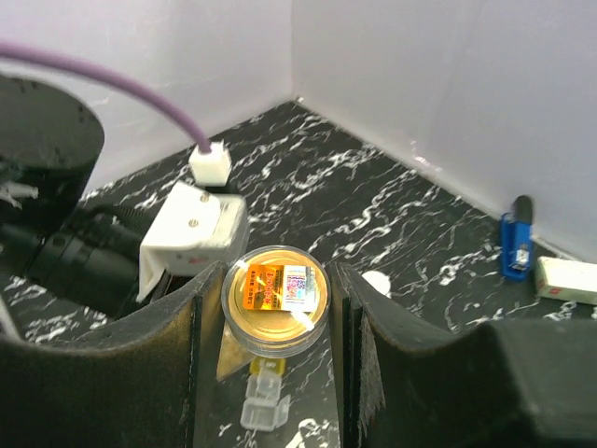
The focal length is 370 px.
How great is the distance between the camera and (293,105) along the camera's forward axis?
0.92m

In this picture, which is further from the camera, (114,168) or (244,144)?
(244,144)

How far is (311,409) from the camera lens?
443mm

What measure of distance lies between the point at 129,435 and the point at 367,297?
6.4 cm

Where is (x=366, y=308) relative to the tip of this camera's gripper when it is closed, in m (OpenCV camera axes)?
(0.025, 0.004, -0.057)

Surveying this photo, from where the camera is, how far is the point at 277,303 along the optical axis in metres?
0.13

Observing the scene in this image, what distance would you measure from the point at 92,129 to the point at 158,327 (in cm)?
14.6

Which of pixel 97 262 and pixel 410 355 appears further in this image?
pixel 97 262

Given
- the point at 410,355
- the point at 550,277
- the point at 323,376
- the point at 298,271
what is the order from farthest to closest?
the point at 550,277 → the point at 323,376 → the point at 298,271 → the point at 410,355

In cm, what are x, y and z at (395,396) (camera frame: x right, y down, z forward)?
(1.6, 2.9, 6.2)

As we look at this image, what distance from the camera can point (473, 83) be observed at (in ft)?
2.04

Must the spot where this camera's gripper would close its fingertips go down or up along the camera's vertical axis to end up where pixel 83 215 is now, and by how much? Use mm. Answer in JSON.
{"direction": "up", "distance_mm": 24}

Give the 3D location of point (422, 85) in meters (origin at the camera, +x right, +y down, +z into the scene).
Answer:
(0.232, -0.268, 0.690)

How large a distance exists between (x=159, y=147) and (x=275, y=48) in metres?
0.35

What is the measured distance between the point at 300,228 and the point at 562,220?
0.45 meters

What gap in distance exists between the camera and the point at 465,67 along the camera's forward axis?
618mm

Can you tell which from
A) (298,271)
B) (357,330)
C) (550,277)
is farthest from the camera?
(550,277)

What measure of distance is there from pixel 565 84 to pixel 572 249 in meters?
0.28

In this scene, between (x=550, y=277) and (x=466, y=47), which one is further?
(x=466, y=47)

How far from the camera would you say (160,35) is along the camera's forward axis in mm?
652

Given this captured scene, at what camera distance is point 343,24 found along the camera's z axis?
74.6cm

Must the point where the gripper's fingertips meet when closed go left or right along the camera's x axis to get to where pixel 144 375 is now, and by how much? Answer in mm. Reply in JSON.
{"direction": "left", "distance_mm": 19}

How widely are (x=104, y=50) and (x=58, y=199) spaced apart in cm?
54.2

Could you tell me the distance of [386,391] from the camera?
6.6 centimetres

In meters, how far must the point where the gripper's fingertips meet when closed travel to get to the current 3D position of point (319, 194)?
0.56

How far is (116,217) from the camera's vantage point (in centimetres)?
24.3

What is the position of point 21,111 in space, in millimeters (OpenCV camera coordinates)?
(-127, -53, 166)
